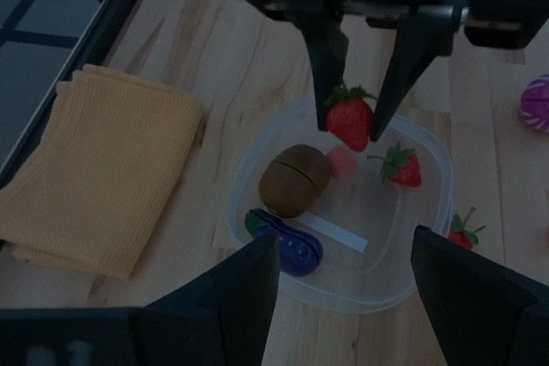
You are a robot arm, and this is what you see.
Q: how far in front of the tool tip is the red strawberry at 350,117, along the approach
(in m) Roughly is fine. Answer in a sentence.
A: It's 0.12 metres.
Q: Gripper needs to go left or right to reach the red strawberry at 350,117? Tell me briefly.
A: Right, no doubt.
